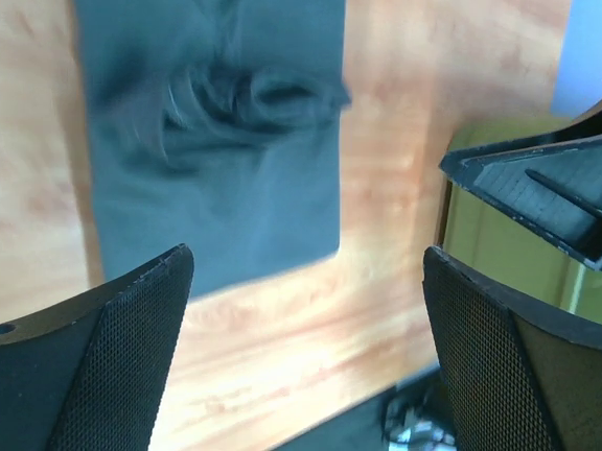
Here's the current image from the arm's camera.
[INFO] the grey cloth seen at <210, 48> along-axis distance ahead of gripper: 166 millimetres
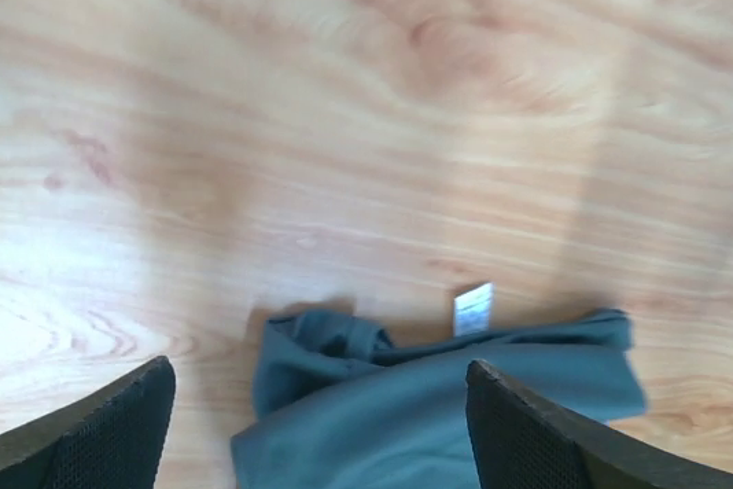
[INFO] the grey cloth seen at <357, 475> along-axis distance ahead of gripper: 17 millimetres
